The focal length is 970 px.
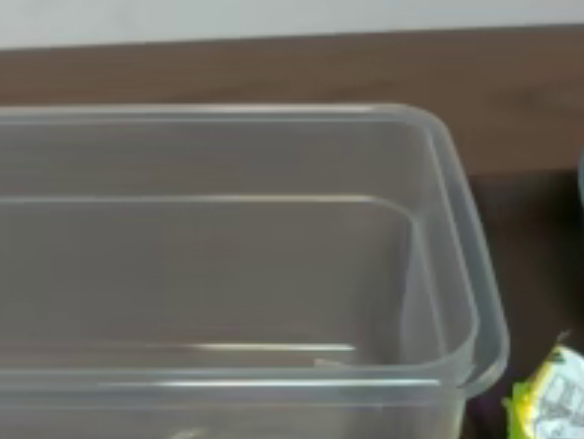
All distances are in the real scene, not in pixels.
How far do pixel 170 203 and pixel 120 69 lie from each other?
26.1 cm

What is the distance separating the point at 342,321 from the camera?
363mm

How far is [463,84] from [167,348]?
26.7 cm

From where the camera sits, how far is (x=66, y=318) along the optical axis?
1.197ft

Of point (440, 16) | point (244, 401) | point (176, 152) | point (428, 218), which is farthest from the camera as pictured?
point (440, 16)

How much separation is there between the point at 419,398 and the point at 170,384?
0.06m

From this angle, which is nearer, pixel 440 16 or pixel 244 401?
pixel 244 401

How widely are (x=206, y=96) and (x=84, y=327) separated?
21.3 centimetres

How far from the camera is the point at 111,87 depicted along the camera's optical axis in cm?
55.7

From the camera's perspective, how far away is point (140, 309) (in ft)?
1.20

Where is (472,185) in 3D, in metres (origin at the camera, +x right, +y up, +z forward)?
(0.082, 0.016, 0.446)

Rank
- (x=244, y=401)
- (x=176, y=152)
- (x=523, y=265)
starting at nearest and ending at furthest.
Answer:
(x=244, y=401) → (x=176, y=152) → (x=523, y=265)

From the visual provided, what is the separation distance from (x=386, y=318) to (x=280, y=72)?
255 millimetres

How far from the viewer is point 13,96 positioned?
0.55 metres

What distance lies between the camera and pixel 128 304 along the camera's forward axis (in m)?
0.36

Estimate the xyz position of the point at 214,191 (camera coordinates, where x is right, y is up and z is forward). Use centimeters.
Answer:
(-2.7, 1.0, 33.7)

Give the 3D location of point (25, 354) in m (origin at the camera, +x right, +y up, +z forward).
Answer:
(-0.102, -0.051, 0.363)

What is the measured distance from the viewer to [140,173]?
33.1cm

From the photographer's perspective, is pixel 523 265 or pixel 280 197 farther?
pixel 523 265

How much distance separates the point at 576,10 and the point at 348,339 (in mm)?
348

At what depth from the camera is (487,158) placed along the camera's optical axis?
47.9 cm

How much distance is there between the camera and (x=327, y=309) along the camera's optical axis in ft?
1.19
